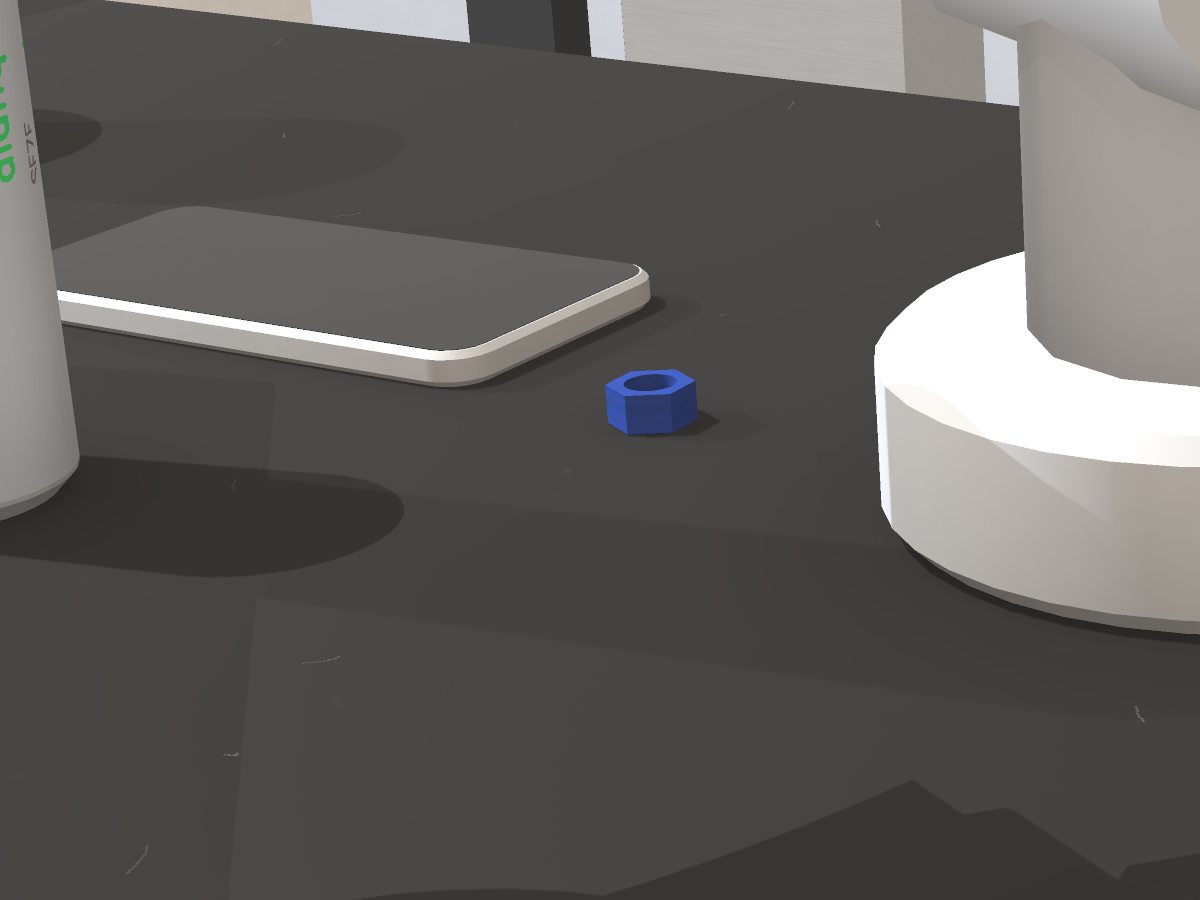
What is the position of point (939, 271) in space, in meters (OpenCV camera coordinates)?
(0.078, -0.041, 0.758)

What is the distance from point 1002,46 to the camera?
4.06 m

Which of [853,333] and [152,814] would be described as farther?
[853,333]

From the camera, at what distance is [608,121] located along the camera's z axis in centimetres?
92.3

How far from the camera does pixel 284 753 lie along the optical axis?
0.53 meters

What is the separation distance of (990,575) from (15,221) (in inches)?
7.99

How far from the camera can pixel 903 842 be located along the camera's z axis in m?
0.48

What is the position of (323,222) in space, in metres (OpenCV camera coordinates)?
(-0.068, -0.056, 0.810)

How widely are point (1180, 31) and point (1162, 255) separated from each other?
0.06 m

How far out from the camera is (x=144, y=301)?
0.76 metres

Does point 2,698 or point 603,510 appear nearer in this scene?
point 2,698

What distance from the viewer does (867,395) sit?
0.68m

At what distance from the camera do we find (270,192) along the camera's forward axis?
0.88 meters

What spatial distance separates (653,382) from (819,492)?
0.205ft

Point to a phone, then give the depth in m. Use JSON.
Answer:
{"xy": [339, 294], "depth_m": 0.749}

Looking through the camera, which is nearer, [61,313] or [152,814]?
[152,814]

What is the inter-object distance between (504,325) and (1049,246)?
0.17 metres

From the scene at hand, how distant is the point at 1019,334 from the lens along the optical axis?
1.945 feet
